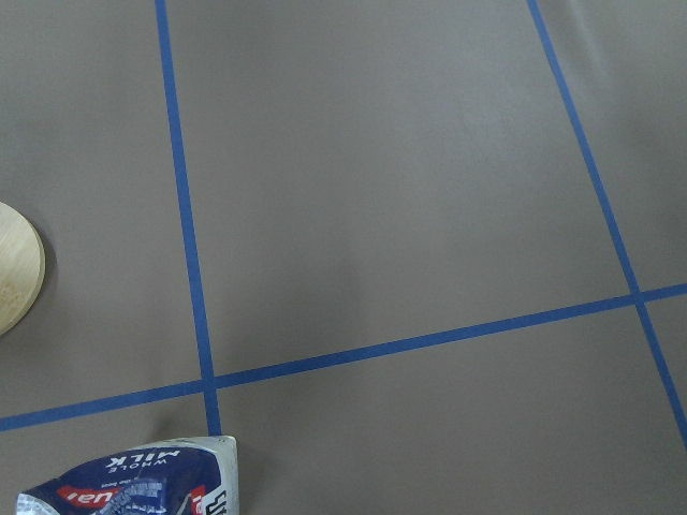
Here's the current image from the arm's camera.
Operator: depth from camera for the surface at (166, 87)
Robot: 48.0 centimeters
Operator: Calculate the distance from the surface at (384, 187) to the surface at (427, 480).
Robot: 26.0 centimeters
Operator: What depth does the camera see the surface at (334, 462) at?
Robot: 40.4 centimeters
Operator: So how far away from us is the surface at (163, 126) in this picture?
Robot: 46.8 centimeters
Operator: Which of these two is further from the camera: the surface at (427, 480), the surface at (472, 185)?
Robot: the surface at (472, 185)
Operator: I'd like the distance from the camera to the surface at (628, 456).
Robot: 43.0 centimeters
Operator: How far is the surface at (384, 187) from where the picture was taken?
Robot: 47.6 centimeters
